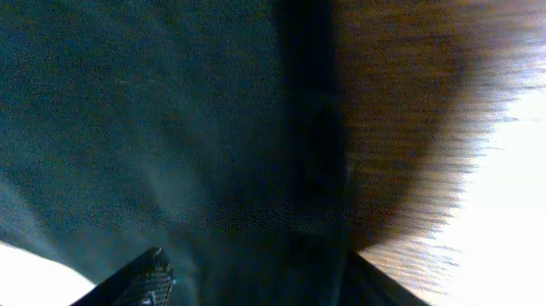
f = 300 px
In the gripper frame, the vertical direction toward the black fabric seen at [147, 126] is up.
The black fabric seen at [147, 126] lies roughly 55 mm from the fingertips.
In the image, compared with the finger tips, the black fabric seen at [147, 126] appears higher.
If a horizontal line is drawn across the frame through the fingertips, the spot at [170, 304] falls below it.
